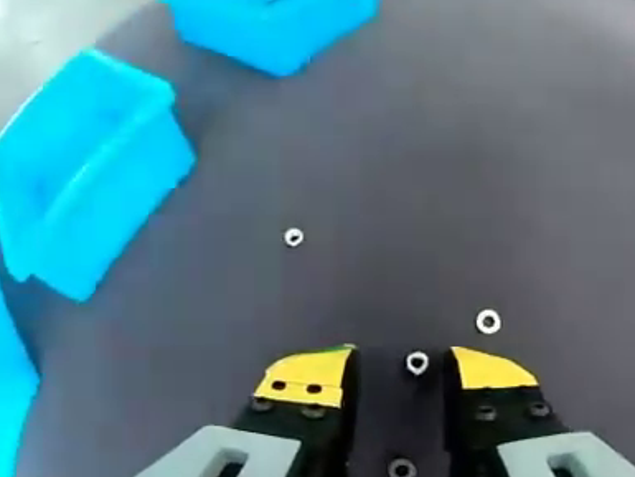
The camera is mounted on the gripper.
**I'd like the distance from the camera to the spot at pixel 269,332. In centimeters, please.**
14.0 cm

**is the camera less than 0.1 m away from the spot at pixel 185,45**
No

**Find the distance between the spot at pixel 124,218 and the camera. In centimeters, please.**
16.4 cm

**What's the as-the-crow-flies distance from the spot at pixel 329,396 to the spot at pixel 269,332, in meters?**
0.063 m

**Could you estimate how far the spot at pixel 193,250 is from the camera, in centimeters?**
16.4 cm

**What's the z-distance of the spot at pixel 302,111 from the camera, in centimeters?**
19.5 cm

